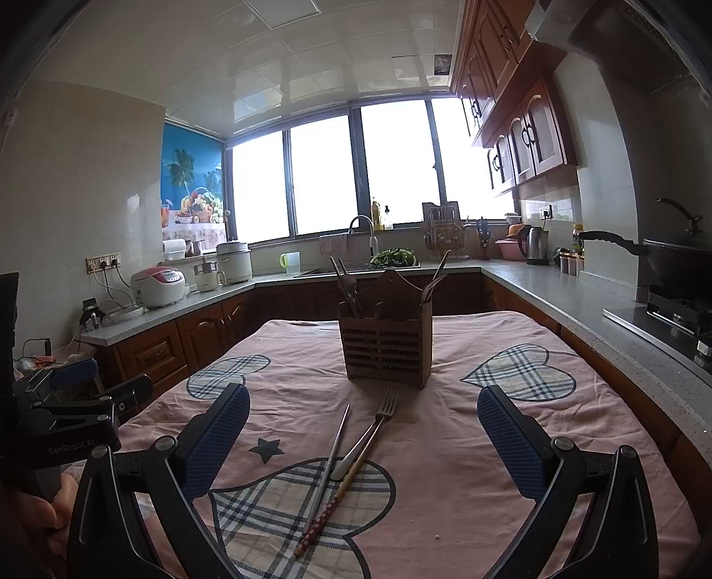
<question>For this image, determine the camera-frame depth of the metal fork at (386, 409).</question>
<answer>About 0.372 m</answer>
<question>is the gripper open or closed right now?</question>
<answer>The gripper is open.</answer>
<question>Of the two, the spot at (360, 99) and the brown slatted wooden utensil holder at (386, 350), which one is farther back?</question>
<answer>The spot at (360, 99)</answer>
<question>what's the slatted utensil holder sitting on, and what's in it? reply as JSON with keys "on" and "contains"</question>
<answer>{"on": "table with pink cloth", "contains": "utensils"}</answer>
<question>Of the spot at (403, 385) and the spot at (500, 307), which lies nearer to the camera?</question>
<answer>The spot at (403, 385)</answer>
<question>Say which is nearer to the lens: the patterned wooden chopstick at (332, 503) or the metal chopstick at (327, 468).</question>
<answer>The patterned wooden chopstick</answer>
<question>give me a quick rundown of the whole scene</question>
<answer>It's a kitchen with a table in the middle covered by a pink cloth with plaid hearts, holding a brown slatted utensil holder and a few loose utensils. A grey counter wraps around the room with a rice cooker, a sink and a stove, under bright windows and wooden cabinets.</answer>
